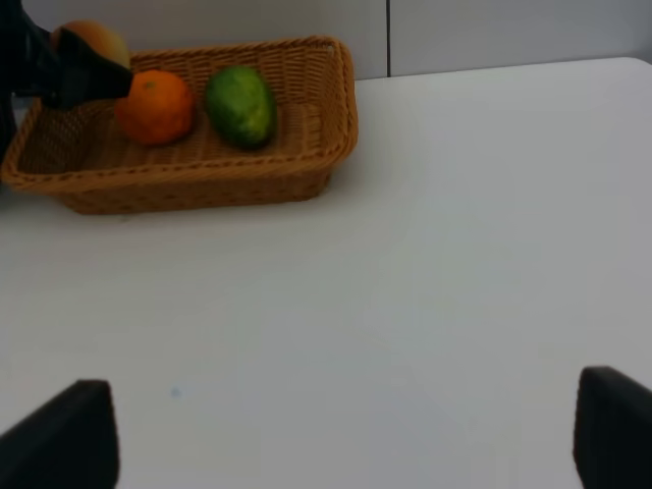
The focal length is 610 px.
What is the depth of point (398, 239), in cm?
49.6
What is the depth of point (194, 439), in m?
0.388
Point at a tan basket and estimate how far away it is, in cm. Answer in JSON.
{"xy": [71, 157], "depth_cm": 58.6}
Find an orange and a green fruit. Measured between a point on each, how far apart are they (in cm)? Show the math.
Orange: pixel (155, 116), depth ≈ 57.1 cm
Green fruit: pixel (240, 104), depth ≈ 55.6 cm
Gap across the image ≈ 8.1 cm
Depth gap = 57.1 - 55.6 = 1.5 cm
Total distance = √(gap across the image² + depth gap²) = √(8.1² + 1.5²) = 8.2 cm
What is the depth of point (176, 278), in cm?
48.7
